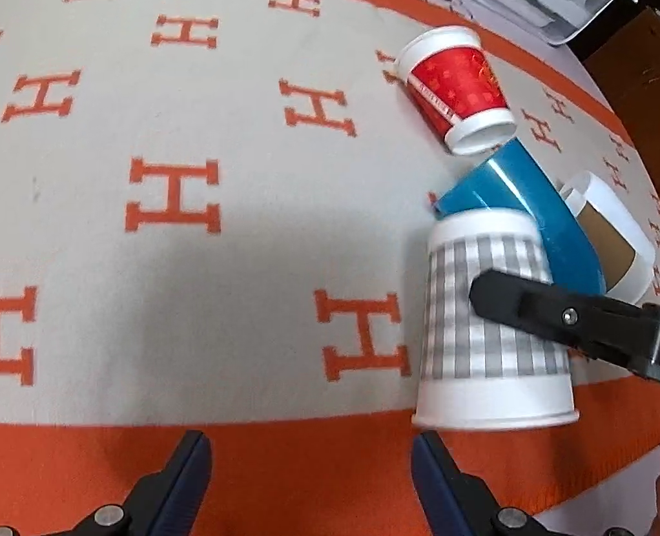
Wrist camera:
How far into the scene is the orange-and-cream H-patterned cloth near (116, 236), counting from the camera? Report lengths in millimeters. Answer in JSON.
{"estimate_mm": 160}
Give the depth of the spot at pixel (66, 282) relative to the camera. Report lengths in millimeters. Answer in JSON.
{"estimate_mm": 144}
Which is nearer to us in this shot, the red cup near (460, 88) or the blue cup near (536, 211)? Answer in JSON.
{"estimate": "blue cup"}
How much is the distance from the red cup near (460, 88) to the brown sleeve near (609, 236)? Report lengths in millimeters. Answer in JSON.
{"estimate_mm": 137}
Which is farther away in this picture, the grey-and-white checked paper cup near (486, 329) or the spot at pixel (551, 197)? Answer in JSON.
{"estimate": "spot at pixel (551, 197)"}
What's the distance to the brown sleeve near (609, 236) from the camera position? Report lengths in millimeters. Answer in JSON.
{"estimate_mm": 220}
Let me know the depth of the spot at pixel (237, 358). Report lengths in millimeters. Answer in JSON.
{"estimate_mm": 159}
